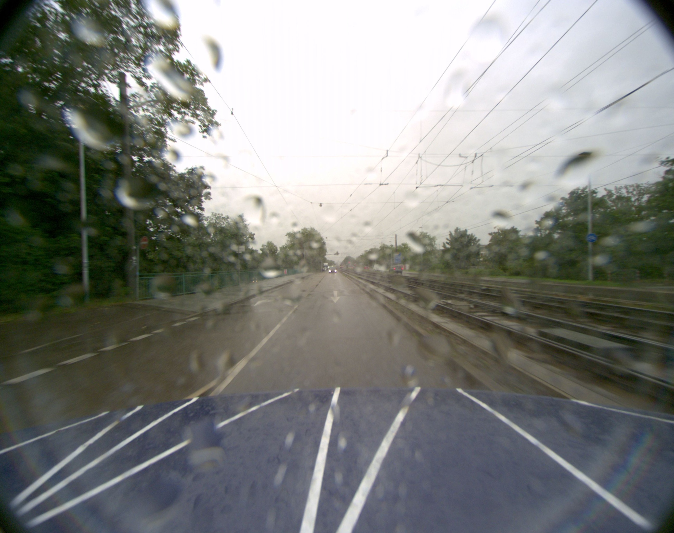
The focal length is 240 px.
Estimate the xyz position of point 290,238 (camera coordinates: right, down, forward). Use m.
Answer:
(-15.59, -10.17, 77.22)

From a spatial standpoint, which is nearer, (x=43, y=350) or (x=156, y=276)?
(x=43, y=350)

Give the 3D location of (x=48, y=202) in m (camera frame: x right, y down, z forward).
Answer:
(-12.31, -2.81, 10.07)

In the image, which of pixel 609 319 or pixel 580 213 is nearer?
pixel 609 319

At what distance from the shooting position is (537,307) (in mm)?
7667

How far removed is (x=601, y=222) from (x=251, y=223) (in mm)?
34204

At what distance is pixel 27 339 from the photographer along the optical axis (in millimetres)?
6585

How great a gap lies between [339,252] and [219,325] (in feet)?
224

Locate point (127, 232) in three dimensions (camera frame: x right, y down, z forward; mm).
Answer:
(-10797, -1864, 12096)

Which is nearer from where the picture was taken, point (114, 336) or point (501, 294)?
point (114, 336)

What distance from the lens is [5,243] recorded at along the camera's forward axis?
7955 millimetres

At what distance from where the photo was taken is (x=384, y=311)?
26.7ft

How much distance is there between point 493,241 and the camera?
40648 mm

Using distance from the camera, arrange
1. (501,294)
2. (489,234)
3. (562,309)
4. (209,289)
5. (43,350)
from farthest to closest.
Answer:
(489,234) → (209,289) → (501,294) → (562,309) → (43,350)

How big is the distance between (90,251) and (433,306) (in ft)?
51.3

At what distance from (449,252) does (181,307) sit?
31622mm

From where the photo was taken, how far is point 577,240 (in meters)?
22.8

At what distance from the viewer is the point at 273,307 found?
10.3m

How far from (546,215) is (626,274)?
30.3 ft

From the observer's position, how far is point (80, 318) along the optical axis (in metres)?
8.71

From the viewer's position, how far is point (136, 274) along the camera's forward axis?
12.7 meters

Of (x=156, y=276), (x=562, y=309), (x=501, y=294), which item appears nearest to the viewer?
(x=562, y=309)

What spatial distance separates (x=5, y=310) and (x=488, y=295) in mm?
19454
